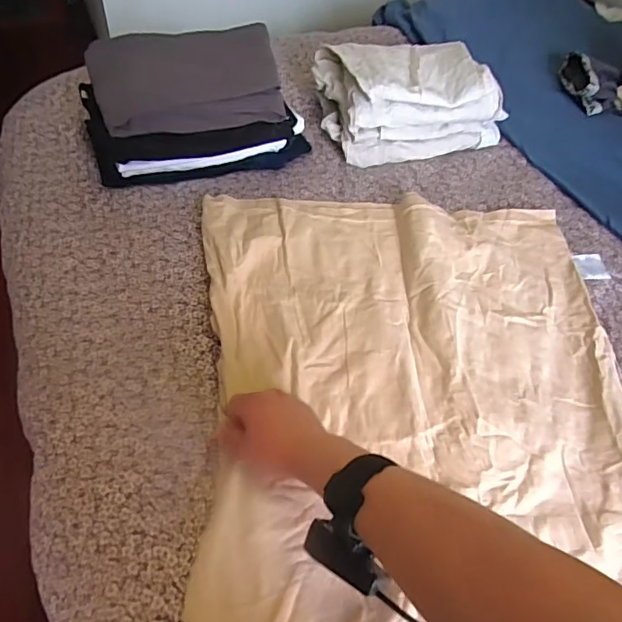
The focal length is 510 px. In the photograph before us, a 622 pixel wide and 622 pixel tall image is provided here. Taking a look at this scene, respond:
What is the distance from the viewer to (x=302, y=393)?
22.28 inches

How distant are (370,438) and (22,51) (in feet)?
5.910

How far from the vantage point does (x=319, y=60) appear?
86.6cm

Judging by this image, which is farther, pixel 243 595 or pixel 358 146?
pixel 358 146

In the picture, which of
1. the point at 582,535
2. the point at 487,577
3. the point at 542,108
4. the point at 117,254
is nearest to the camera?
the point at 487,577

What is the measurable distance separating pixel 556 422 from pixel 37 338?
59.9 cm

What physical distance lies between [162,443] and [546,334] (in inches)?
18.76

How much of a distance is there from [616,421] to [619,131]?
57.2 cm

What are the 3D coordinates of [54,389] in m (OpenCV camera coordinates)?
(-0.279, 0.085, 0.558)

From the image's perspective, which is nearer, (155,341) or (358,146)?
(155,341)

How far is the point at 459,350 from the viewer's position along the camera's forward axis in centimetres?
60.7

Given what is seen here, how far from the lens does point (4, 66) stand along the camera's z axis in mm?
1589

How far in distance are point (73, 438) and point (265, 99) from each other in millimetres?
498

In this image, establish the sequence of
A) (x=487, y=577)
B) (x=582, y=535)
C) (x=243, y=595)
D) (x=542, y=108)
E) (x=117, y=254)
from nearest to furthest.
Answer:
(x=487, y=577), (x=243, y=595), (x=582, y=535), (x=117, y=254), (x=542, y=108)

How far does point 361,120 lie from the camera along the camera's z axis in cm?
79.2

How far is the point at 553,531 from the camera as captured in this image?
49.8 centimetres

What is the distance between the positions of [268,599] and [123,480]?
0.584 feet

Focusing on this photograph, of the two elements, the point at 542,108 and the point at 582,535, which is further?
the point at 542,108

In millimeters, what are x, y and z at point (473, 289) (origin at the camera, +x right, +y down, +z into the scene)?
(212, -28, 671)

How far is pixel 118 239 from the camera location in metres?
0.666

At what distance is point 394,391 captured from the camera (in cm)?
56.8

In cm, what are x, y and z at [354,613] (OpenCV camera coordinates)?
(3.8, 26.4, 45.0)

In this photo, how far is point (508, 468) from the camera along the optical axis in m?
0.527
